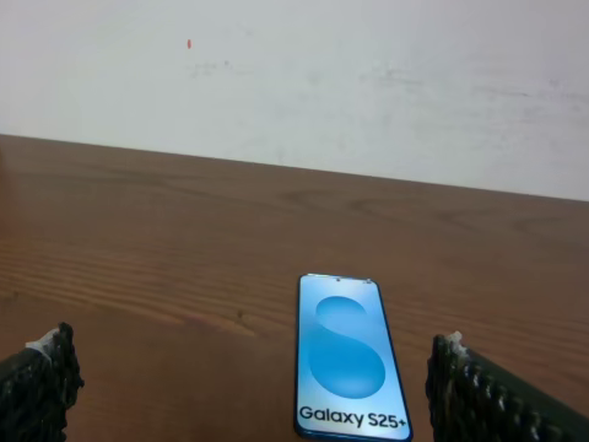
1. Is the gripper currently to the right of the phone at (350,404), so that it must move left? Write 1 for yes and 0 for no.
0
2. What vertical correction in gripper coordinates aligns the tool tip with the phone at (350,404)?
down 6.0 inches
